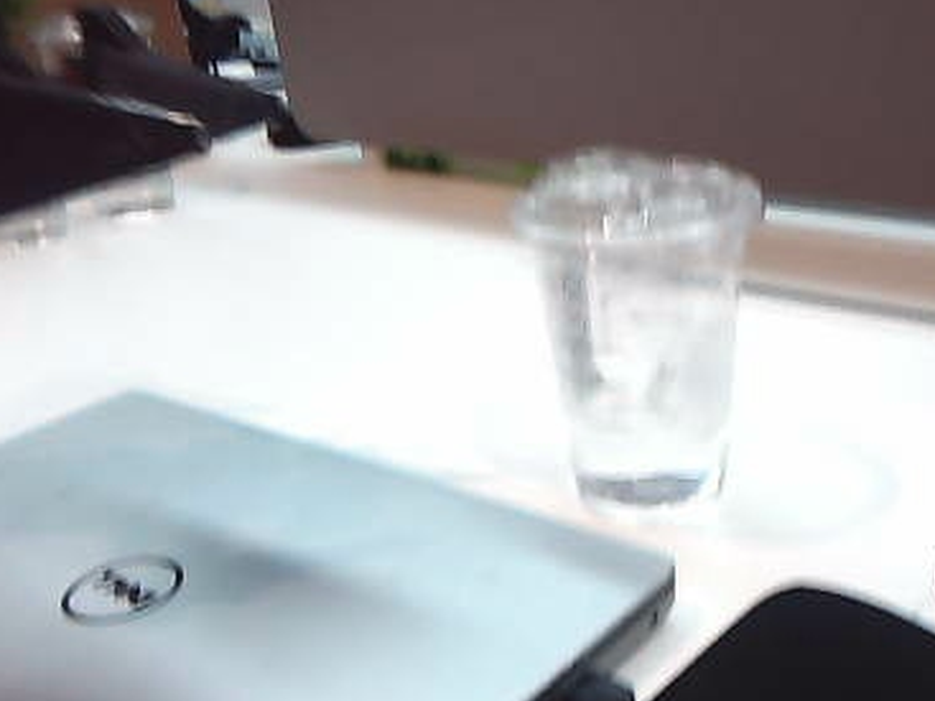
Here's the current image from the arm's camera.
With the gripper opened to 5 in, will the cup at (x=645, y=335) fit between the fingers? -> Yes.
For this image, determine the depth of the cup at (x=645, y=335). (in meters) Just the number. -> 0.421
